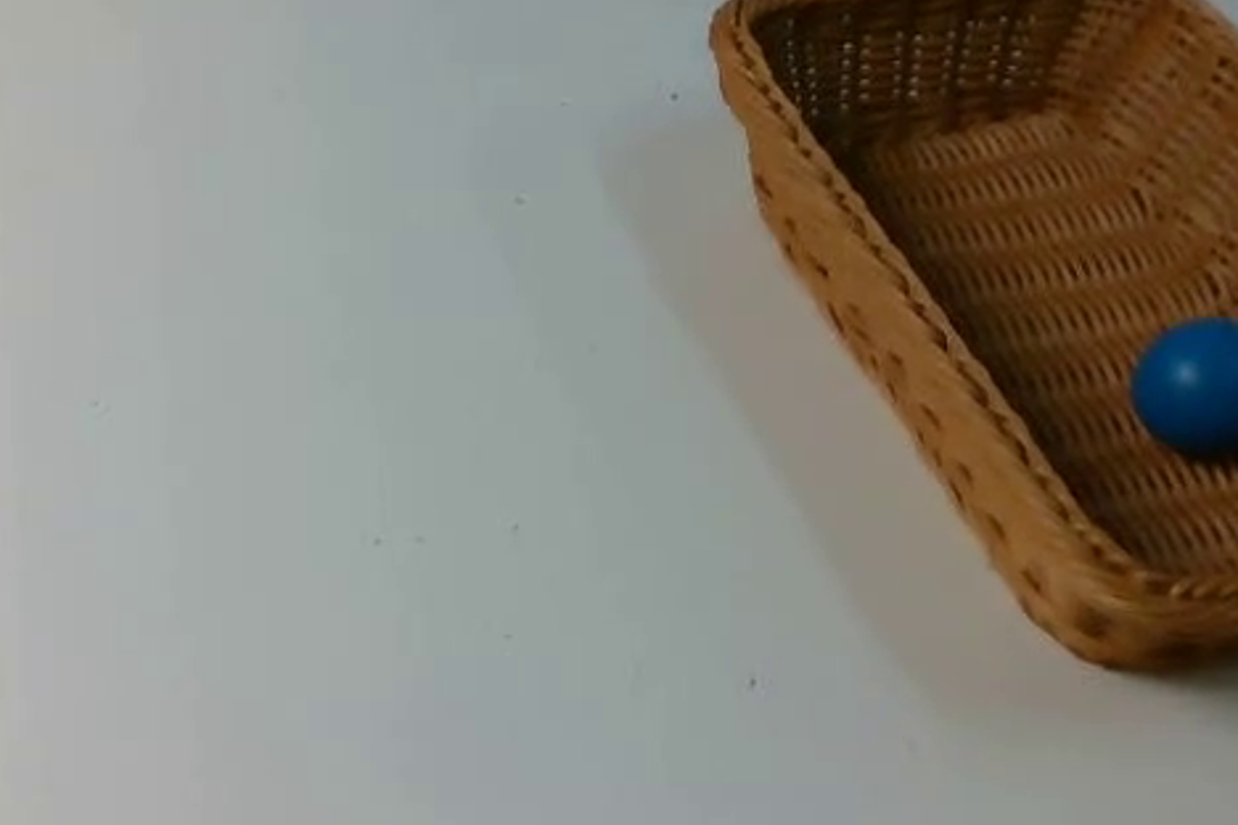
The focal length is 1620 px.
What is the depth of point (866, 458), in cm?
54.4
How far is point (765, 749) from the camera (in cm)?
46.8
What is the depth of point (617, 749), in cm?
46.7
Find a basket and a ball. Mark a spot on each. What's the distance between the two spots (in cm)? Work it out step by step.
Basket: at (868, 289), depth ≈ 53.1 cm
Ball: at (1189, 384), depth ≈ 52.5 cm
Difference in the image plane ≈ 10.5 cm
Depth difference = 53.1 − 52.5 = 0.6 cm
Straight-line distance = √(difference in the image plane² + depth difference²) = √(10.5² + 0.6²) = 10.5 cm
